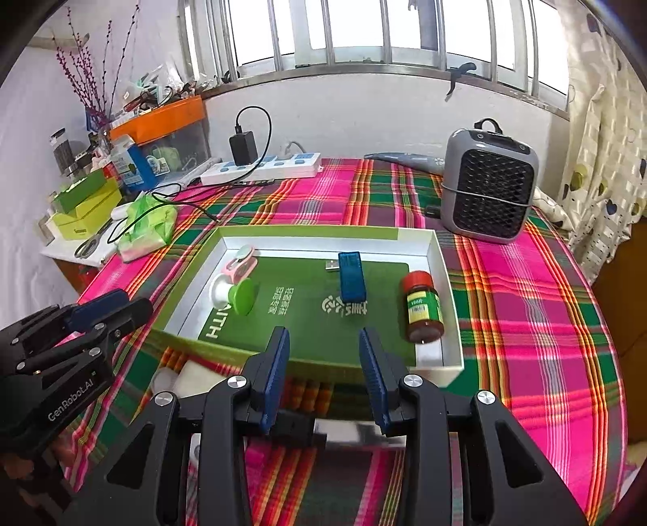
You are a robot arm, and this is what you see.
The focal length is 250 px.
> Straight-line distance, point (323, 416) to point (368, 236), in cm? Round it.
17cm.
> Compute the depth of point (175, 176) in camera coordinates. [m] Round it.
0.56m.
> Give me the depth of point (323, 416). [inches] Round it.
6in.
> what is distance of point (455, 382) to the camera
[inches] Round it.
6in.
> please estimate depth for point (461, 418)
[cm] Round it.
6cm.
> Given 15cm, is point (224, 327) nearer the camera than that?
No.
